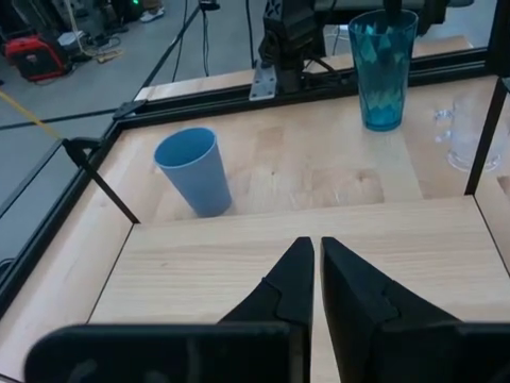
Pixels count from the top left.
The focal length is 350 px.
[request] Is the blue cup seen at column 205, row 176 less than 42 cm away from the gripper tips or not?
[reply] Yes.
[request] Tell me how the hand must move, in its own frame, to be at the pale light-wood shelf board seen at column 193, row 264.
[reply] Left by 11.1 cm, down by 14.3 cm, forward by 22.9 cm.
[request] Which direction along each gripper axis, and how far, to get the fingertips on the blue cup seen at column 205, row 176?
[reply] Left by 11.0 cm, down by 6.7 cm, forward by 31.1 cm.
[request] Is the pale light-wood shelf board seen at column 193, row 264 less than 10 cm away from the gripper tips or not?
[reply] No.
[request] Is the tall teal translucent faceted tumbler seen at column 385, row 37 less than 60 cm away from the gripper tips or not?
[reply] Yes.
